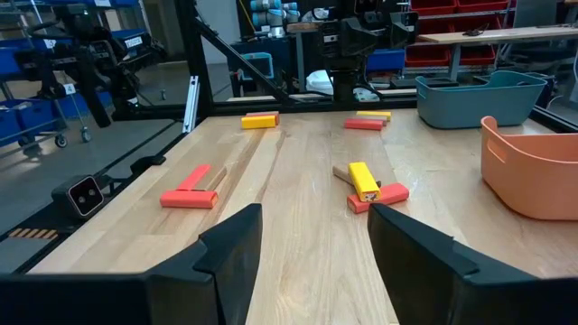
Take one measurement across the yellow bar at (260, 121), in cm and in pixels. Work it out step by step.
Actual size ≈ 7.5 cm
Edge pixels: (241, 123), (274, 121)
Size in the image = √((274 − 241)² + (123 − 121)²) = 33 px
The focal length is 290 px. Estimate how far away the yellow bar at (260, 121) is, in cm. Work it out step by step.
Distance = focal length × actual size ÷ size in the image = 290 × 7.5 ÷ 33 = 65.9 cm
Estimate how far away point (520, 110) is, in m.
0.525
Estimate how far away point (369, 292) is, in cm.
25.4
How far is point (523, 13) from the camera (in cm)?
307.6
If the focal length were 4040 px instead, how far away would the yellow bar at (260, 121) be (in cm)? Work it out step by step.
Distance = focal length × actual size ÷ size in the image = 4040 × 7.5 ÷ 33 = 918.2 cm
